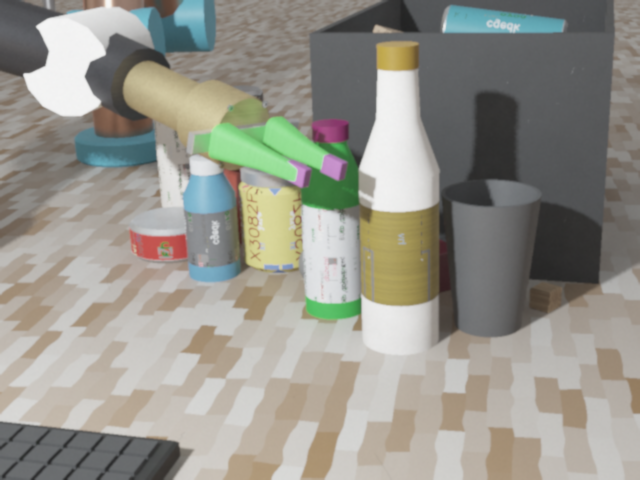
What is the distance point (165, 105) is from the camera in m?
0.71

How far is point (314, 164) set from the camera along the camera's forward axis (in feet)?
2.20

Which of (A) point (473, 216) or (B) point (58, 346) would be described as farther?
(B) point (58, 346)

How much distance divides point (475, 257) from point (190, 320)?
0.25 meters

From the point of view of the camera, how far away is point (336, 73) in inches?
33.59

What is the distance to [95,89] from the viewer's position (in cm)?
75.5

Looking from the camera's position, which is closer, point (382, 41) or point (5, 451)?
point (5, 451)

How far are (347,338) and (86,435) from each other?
23.8 centimetres

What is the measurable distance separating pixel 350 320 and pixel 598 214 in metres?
0.24

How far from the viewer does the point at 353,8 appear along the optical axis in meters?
3.23

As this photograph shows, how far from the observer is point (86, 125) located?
1.58 m

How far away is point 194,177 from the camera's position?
2.853ft

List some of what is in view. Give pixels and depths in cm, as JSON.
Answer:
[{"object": "cup", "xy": [489, 252], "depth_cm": 72.3}]

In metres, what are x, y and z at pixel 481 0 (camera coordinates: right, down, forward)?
(0.196, -0.291, 1.159)

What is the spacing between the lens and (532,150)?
2.715 feet

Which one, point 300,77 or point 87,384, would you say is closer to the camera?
point 87,384

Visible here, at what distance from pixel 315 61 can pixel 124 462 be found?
1.390 ft

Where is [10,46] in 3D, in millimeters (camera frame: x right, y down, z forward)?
(-244, -152, 752)
